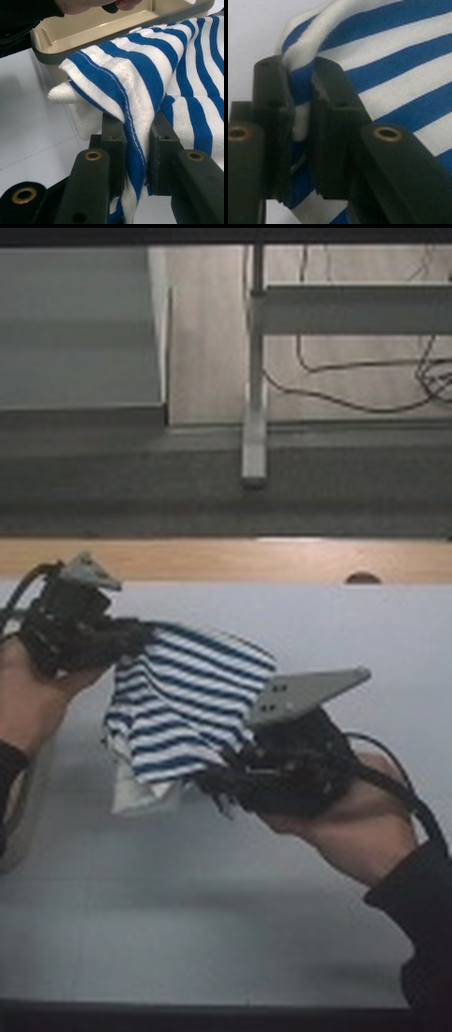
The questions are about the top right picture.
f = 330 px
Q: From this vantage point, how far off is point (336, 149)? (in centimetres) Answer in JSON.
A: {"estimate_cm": 8.8}
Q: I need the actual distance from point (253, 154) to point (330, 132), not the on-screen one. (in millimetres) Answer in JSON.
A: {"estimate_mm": 23}
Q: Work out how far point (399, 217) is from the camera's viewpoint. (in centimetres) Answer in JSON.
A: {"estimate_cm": 6.4}
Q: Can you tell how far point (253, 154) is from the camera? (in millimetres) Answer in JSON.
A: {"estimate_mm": 70}
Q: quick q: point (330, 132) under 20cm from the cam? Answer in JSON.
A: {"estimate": true}
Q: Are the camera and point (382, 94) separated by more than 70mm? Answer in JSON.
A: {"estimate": true}
